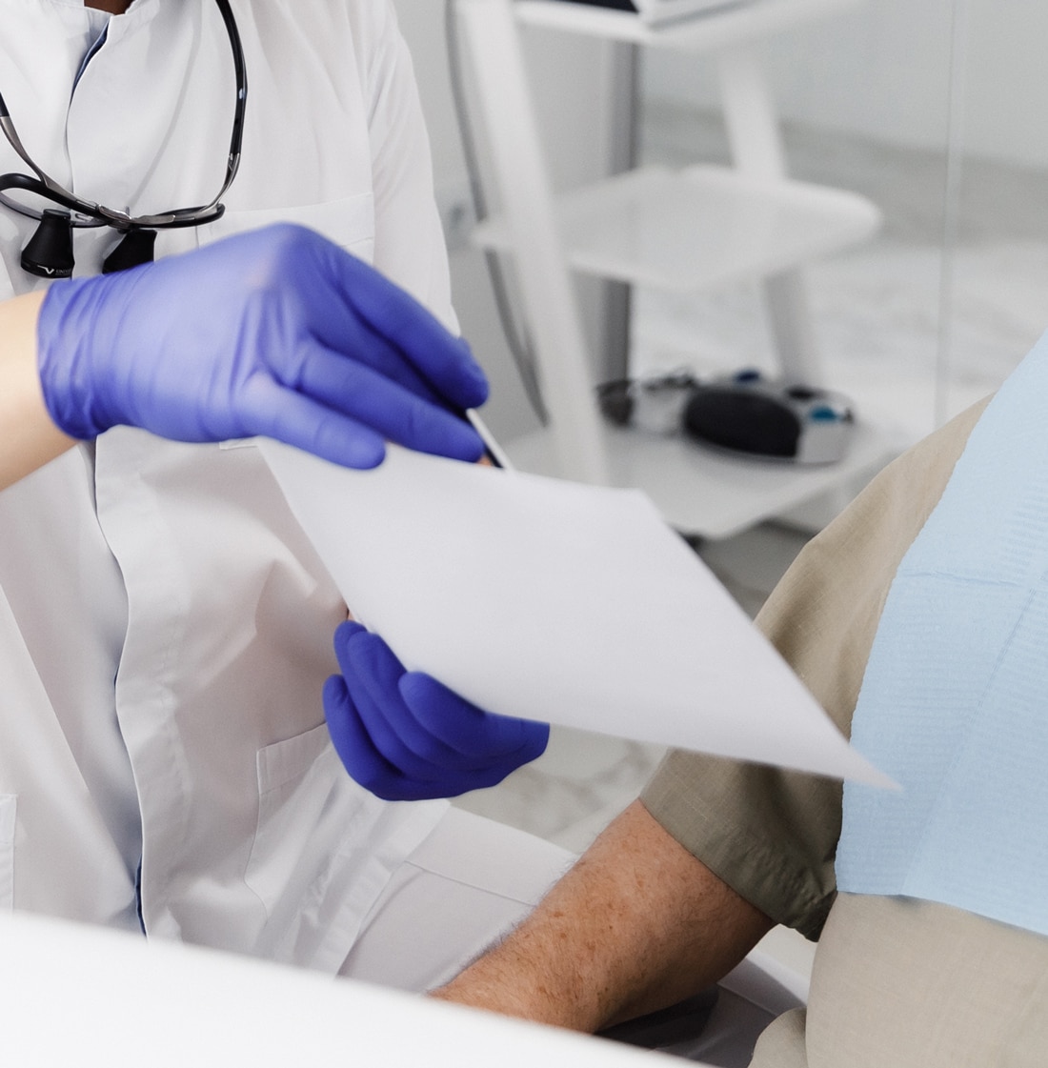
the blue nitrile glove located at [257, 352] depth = 817 mm.
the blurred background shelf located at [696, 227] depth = 2039 mm.
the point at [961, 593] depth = 901 mm.
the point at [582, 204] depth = 2125 mm.
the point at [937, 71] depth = 2209 mm.
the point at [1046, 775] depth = 873 mm.
